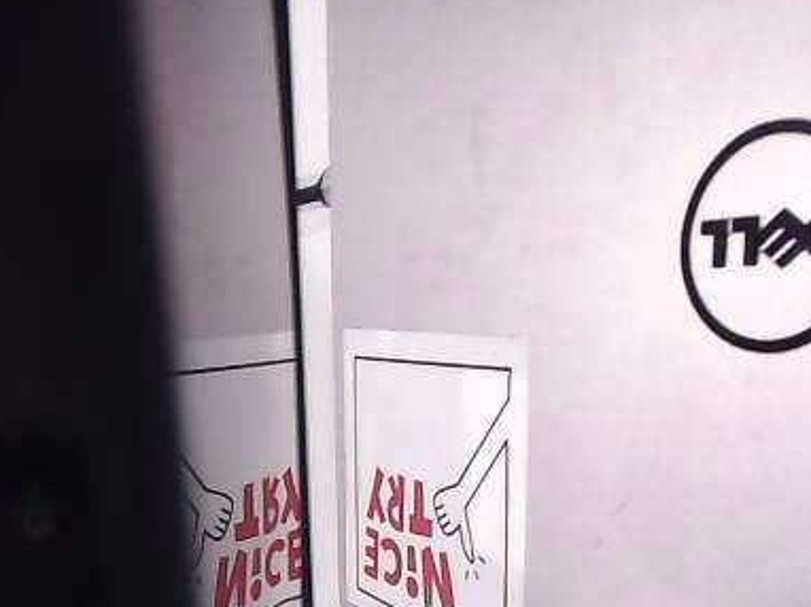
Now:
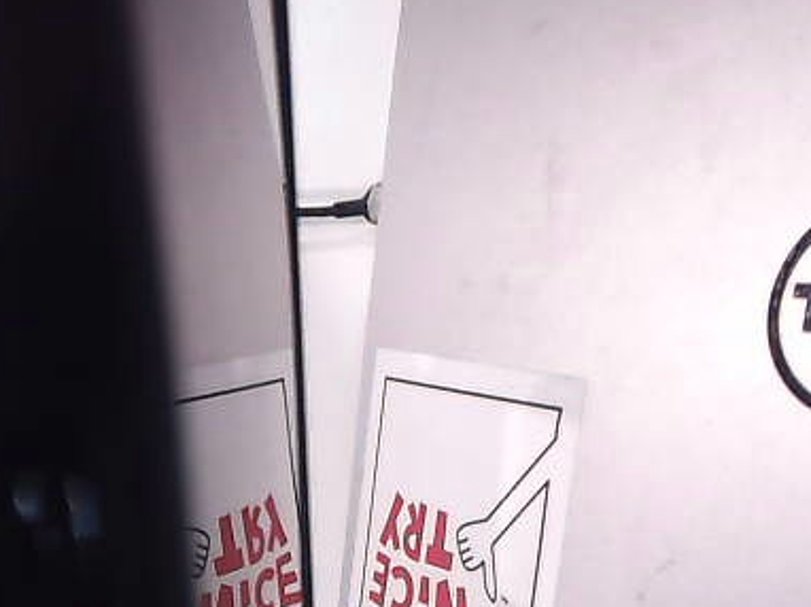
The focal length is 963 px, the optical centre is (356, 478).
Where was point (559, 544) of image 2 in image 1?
[523, 500]
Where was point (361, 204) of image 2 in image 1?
[316, 190]
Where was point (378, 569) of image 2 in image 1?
[369, 543]
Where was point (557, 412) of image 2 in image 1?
[507, 373]
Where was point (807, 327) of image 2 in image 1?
[716, 263]
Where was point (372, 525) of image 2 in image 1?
[359, 501]
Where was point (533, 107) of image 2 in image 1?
[453, 76]
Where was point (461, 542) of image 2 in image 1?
[438, 508]
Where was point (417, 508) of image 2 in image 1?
[396, 480]
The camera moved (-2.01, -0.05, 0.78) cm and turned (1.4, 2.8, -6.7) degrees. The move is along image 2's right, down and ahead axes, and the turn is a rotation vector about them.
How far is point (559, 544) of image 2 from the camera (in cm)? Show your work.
In image 1: (523, 500)
Lens distortion: small
With the camera's turn undone = (523, 500) rotated by (-1.4, -2.8, 6.7) degrees = (470, 540)
Shift in x = 470 − 559 = -89 px
Pixels from centre = 470 − 356 = 114 px
Depth = (focal length × move right − pixels from centre × move ahead) ÷ shift = (963 × (-2.01) − 114 × 0.78) ÷ (-89) = (-1935.63 − 88.92) ÷ (-89) = -2024.55 ÷ (-89) = 22.7 cm
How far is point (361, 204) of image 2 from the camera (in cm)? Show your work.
In image 1: (316, 190)
Lens distortion: small
With the camera's turn undone = (316, 190) rotated by (-1.4, -2.8, 6.7) degrees = (302, 209)
Shift in x = 302 − 361 = -59 px
Pixels from centre = 302 − 356 = -54 px
Depth = (focal length × move right − pixels from centre × move ahead) ÷ shift = (963 × (-2.01) − (-54) × 0.78) ÷ (-59) = (-1935.63 − (-42.12)) ÷ (-59) = -1893.51 ÷ (-59) = 32.1 cm
